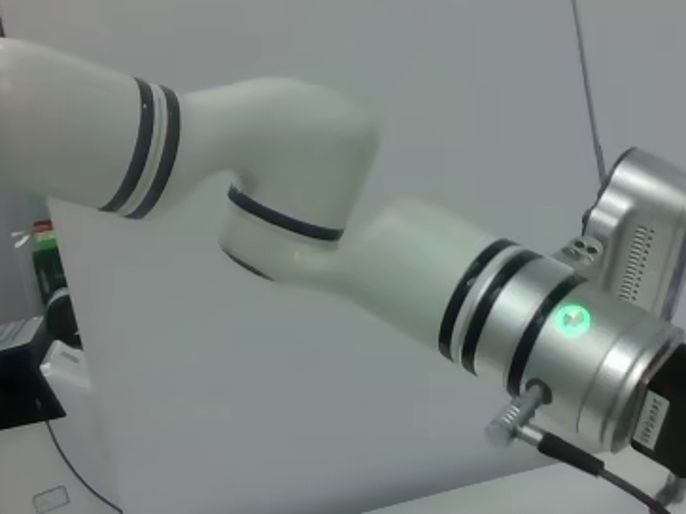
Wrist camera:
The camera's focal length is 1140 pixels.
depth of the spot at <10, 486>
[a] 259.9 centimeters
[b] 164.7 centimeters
b
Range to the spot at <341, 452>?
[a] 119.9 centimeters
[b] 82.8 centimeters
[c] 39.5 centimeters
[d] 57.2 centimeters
b
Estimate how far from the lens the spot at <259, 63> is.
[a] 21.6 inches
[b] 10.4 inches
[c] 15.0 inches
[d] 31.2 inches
d
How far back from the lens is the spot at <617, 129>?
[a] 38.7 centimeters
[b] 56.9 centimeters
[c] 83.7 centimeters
c
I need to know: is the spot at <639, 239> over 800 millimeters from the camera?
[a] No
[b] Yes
a
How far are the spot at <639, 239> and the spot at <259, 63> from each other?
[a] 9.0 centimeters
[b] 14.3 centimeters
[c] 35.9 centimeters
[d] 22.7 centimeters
c
